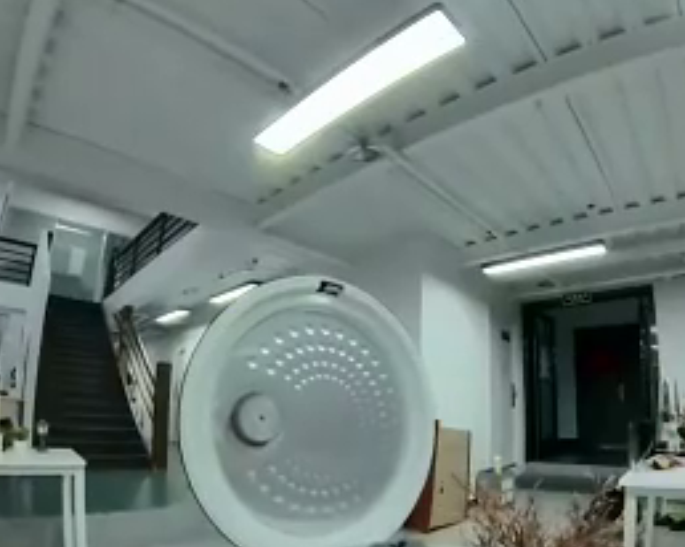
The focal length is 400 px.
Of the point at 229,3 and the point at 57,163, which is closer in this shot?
the point at 229,3

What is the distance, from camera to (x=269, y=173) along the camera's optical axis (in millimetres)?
3176

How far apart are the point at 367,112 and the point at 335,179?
58.8cm

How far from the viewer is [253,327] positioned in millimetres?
336

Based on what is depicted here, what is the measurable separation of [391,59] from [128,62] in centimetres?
149.9

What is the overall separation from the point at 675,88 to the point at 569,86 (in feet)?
2.514

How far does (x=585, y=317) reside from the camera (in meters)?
4.453

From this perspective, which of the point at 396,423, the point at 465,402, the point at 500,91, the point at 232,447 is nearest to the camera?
the point at 232,447

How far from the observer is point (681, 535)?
207.1 cm

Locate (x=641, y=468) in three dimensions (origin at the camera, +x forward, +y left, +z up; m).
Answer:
(1.535, -1.515, -0.946)

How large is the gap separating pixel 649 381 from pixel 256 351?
4975mm

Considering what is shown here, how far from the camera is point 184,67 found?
7.044 feet

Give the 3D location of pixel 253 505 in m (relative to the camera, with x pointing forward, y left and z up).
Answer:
(0.284, 0.076, -0.183)

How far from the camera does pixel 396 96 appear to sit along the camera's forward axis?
233.0 cm

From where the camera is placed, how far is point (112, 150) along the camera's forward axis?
9.292 ft

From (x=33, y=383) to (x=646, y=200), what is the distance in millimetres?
6106

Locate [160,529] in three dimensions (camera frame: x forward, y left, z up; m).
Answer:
(2.478, 1.405, -1.826)

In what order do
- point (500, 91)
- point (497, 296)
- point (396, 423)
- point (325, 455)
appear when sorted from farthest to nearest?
point (497, 296) > point (500, 91) > point (396, 423) > point (325, 455)

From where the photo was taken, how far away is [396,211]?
142.66 inches

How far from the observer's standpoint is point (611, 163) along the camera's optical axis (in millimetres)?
2610

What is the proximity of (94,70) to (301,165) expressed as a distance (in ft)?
4.990

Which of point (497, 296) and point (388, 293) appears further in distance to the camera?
point (497, 296)

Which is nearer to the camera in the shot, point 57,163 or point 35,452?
point 35,452
